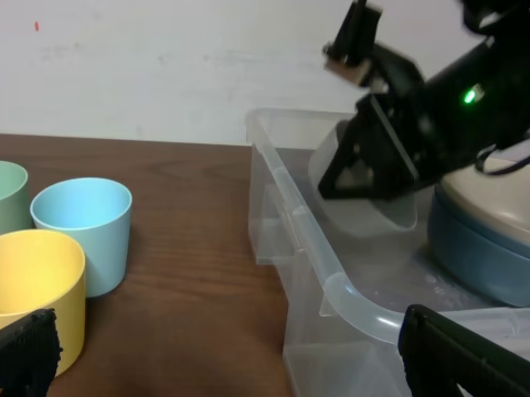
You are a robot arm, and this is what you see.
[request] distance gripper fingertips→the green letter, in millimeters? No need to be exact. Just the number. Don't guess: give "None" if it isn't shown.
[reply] None
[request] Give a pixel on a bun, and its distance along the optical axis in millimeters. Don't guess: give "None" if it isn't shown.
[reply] None
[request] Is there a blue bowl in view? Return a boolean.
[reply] true
